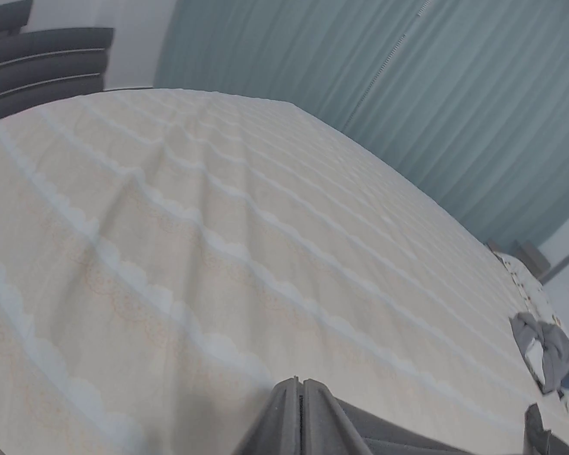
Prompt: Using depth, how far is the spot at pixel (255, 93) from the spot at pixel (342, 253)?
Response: 161.7 centimetres

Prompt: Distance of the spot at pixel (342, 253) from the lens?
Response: 27.0 centimetres

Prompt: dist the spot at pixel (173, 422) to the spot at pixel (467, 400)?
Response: 30.2 centimetres

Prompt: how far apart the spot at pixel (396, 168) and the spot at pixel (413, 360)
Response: 138.9 centimetres

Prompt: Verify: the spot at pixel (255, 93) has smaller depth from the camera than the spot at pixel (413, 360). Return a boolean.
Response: false

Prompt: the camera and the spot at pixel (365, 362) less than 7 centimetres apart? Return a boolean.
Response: false

